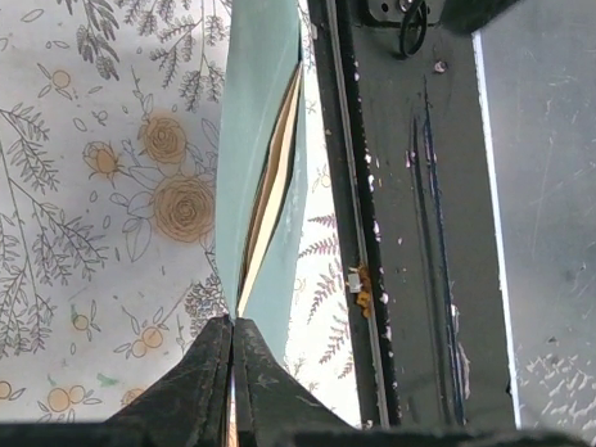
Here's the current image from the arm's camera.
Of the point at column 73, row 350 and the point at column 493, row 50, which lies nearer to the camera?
point at column 73, row 350

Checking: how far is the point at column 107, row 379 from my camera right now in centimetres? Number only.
29.4

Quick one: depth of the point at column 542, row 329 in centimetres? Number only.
49.3

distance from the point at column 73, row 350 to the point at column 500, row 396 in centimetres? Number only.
34.3

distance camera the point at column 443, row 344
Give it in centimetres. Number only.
43.2

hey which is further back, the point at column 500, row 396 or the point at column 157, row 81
point at column 500, row 396

